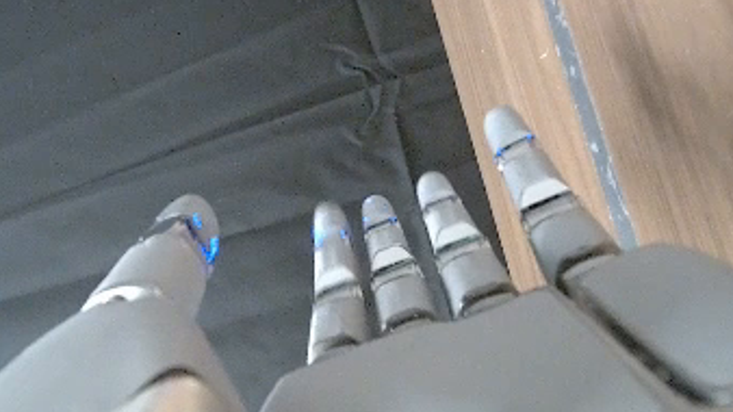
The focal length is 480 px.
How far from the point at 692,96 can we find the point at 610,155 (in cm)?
6.6

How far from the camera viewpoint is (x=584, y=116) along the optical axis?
25.5 cm

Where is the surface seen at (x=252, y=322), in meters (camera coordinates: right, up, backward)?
(-0.119, -0.109, -0.487)

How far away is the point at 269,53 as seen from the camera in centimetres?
53.8

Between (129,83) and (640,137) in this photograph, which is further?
(129,83)

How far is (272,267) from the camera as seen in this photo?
0.496 meters

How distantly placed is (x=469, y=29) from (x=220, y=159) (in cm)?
28.5

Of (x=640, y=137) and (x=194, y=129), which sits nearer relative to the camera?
(x=640, y=137)

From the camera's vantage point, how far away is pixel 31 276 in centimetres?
52.0

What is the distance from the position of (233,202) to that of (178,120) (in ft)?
0.370

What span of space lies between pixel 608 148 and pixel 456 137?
26.5 cm

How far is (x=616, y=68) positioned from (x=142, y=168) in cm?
47.9

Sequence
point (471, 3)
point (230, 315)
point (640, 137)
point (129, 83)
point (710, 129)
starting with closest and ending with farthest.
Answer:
point (710, 129) < point (640, 137) < point (471, 3) < point (230, 315) < point (129, 83)

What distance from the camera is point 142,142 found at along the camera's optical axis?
1.755 ft

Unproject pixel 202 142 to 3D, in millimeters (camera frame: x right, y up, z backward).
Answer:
(-185, 66, -528)

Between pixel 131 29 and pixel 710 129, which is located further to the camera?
pixel 131 29

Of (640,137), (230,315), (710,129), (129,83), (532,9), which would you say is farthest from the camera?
(129,83)

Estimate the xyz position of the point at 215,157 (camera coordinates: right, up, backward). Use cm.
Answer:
(-16.8, 4.9, -52.3)

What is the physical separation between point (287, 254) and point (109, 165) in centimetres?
23.3

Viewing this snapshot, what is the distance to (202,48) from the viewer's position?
1.794 ft

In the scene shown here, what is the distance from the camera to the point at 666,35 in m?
0.180

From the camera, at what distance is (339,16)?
0.536 meters

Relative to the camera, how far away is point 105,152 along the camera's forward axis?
0.537m
